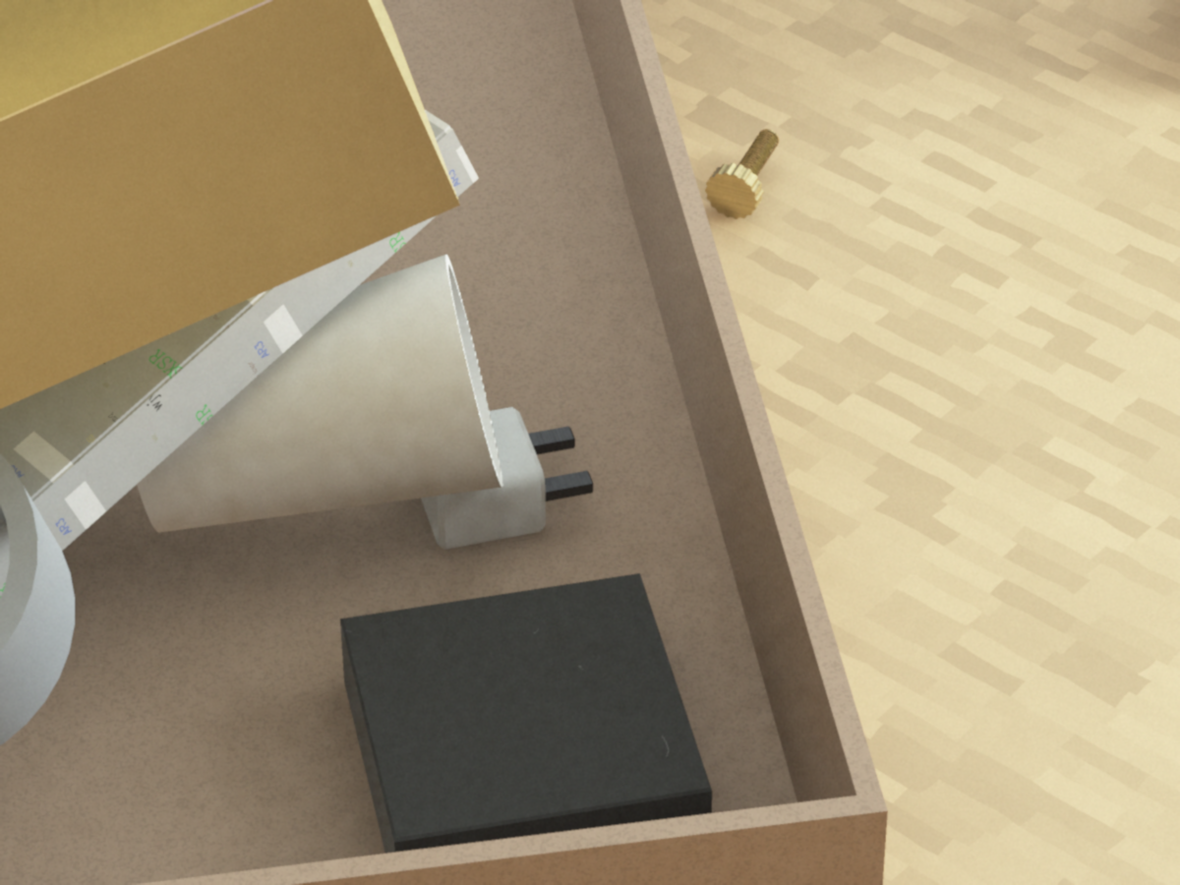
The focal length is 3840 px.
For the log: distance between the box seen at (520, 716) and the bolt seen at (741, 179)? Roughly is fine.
28 cm
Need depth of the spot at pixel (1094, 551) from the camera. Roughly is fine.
119 cm
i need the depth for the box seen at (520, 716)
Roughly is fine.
110 cm
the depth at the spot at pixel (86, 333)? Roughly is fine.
100 cm
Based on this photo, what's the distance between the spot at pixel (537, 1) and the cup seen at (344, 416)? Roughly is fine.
33 cm
